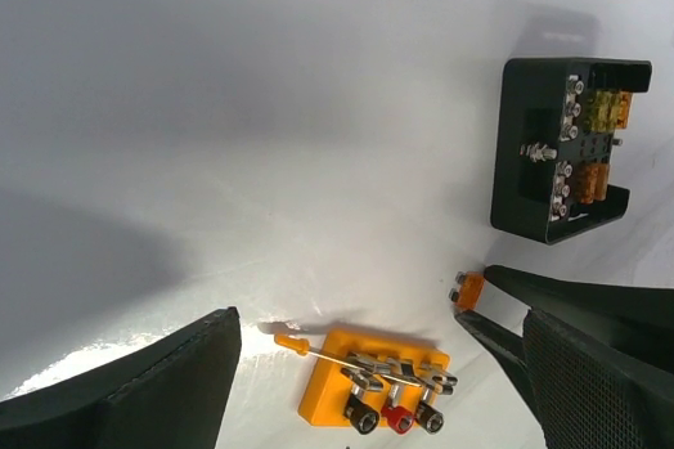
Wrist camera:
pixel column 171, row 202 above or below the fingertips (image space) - above
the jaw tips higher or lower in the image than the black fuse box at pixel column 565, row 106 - lower
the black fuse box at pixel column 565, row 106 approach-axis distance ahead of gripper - 0.120 m
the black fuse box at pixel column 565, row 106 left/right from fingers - 0.092 m to the right
